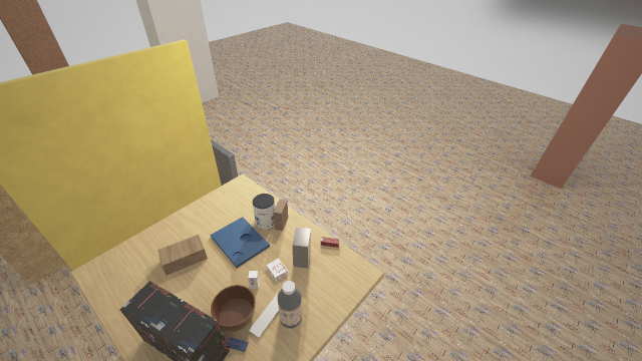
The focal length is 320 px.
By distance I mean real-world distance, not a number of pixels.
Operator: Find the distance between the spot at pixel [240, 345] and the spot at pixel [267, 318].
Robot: Roughly 3.6 inches.
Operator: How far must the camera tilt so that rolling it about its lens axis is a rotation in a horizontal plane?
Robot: Roughly 49 deg.
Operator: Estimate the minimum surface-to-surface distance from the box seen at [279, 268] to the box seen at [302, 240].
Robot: Roughly 1.1 inches.
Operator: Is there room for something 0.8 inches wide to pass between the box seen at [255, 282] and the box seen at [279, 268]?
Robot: Yes.
